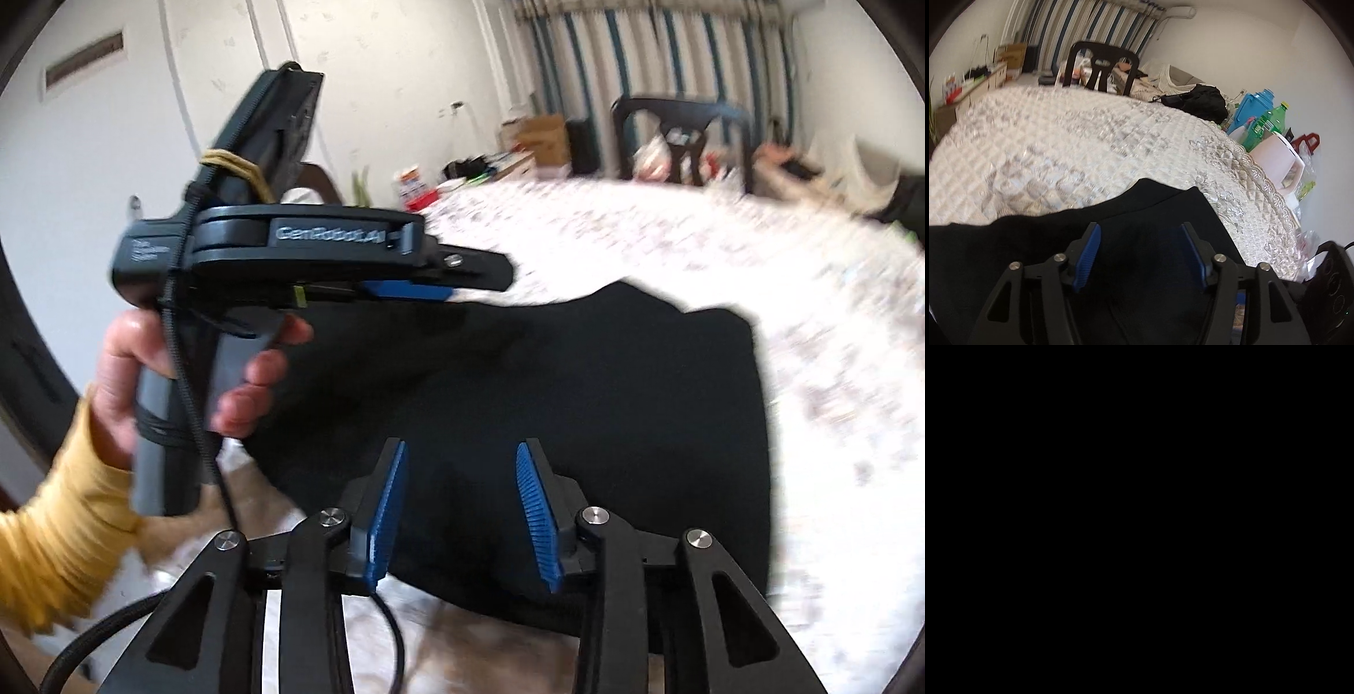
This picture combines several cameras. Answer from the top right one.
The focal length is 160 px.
| distance camera to the pink bin at (1279, 161) (cm) | 34 |
| camera-to-blue jug at (1252, 105) distance (cm) | 56 |
| the point at (1133, 182) z-depth (cm) | 26 |
| depth of the black bag at (1197, 99) (cm) | 130 |
| real distance the white quilted bed cover at (1061, 138) to the pink bin at (1279, 161) (cm) | 54 |
| the black chair at (1101, 69) depth value (cm) | 71 |
| the point at (1040, 176)-to-green bottle at (1266, 124) depth gap (cm) | 21 |
| nearer to lens (the white quilted bed cover at (1061, 138) / the point at (1025, 76)) | white quilted bed cover at (1061, 138) |
